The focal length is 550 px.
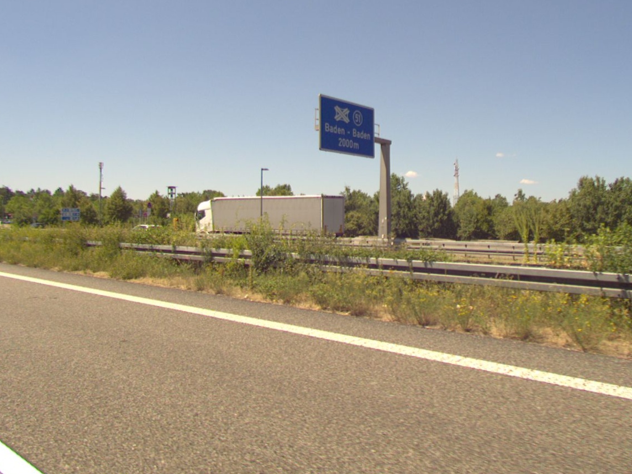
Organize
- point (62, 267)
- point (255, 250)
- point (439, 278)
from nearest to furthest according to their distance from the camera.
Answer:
point (439, 278)
point (255, 250)
point (62, 267)

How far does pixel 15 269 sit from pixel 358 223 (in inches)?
1619

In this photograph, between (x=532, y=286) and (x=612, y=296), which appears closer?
(x=612, y=296)

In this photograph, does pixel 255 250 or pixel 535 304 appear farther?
pixel 255 250

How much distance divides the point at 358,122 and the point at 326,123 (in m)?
2.94

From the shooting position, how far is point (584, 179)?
47315 mm

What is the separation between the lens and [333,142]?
30.1m

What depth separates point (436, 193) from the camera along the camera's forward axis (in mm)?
50350

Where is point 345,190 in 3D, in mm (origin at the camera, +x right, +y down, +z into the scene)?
(3401, -5130, 62141)

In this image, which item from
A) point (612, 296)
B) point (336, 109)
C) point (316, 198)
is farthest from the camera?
point (316, 198)

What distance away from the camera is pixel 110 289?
11.8m

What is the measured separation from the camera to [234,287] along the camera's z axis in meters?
11.4

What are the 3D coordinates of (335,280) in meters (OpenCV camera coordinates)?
(0.33, 0.68, 9.07)

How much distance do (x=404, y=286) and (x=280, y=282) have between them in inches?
112

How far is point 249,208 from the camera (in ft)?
155

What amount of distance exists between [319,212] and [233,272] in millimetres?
29311

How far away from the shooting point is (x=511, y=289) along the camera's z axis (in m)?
7.89

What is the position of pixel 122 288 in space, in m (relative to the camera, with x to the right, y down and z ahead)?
(-4.06, 1.05, 11.89)

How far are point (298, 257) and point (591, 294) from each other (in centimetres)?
541

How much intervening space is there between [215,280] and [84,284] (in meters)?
3.01

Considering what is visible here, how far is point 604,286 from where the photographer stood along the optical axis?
6.93 meters

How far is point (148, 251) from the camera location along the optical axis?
1458 centimetres

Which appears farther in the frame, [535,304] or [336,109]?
[336,109]
